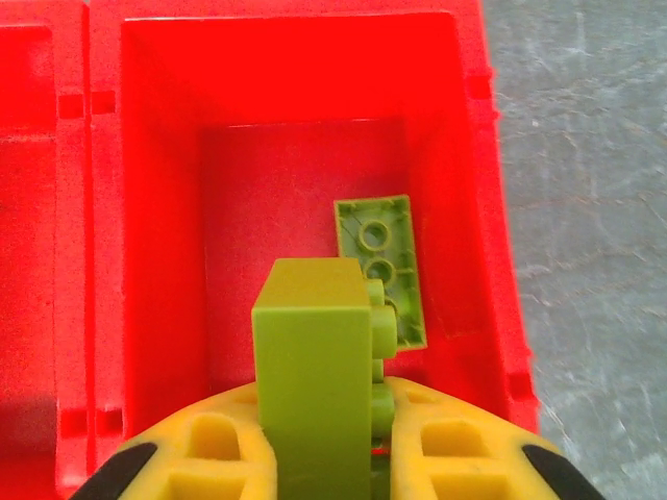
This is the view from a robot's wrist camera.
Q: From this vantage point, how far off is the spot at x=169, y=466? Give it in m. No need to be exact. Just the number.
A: 0.06
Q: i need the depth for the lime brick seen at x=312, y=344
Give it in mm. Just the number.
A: 63
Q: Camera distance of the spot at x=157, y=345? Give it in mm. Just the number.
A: 129
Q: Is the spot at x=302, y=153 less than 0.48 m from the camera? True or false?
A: True.
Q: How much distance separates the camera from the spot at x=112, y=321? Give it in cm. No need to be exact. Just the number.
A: 11
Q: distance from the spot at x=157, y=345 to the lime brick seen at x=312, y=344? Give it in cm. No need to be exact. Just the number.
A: 9
